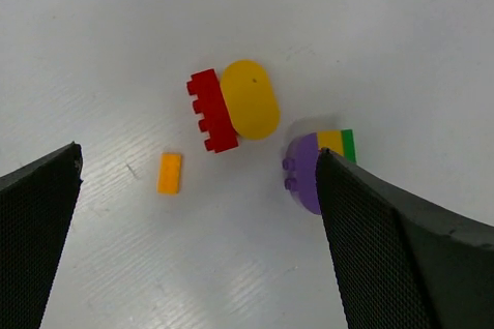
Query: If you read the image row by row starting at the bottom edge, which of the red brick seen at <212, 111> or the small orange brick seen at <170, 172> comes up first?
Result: The small orange brick
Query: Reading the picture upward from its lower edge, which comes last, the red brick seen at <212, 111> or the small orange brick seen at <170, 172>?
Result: The red brick
